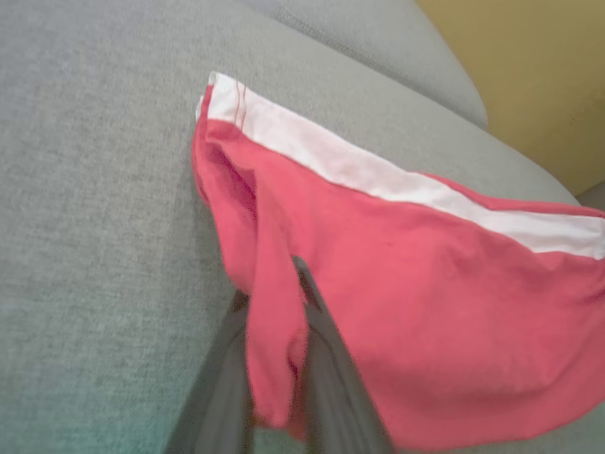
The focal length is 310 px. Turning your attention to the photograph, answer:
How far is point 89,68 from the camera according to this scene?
142 millimetres

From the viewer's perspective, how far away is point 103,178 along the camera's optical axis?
0.117 m

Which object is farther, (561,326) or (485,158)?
(485,158)

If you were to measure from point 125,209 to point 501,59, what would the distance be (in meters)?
0.931

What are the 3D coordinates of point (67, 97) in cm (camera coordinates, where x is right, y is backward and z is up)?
(-10.4, -12.8, 5.8)

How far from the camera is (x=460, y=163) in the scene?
0.302 m

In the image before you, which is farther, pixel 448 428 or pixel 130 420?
pixel 448 428

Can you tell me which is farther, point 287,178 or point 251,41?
point 251,41

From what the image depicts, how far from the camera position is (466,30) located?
876mm

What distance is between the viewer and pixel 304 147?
0.547ft

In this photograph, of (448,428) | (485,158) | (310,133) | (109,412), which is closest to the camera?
(109,412)

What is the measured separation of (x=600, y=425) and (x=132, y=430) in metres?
0.315

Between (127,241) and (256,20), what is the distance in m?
0.251

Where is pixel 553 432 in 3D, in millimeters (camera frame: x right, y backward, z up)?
(154, -187, -126)

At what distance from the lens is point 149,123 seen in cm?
14.2

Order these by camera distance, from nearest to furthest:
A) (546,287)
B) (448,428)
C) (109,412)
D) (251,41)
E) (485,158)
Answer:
(109,412), (448,428), (546,287), (251,41), (485,158)

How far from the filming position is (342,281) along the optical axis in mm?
129

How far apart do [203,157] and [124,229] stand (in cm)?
4.6

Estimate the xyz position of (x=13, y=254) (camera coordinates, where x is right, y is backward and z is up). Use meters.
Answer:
(-0.094, -0.090, -0.009)

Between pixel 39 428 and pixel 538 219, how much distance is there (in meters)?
0.292

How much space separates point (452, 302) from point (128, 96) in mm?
187

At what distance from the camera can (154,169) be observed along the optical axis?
5.16 inches

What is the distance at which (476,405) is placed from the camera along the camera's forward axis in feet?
0.464
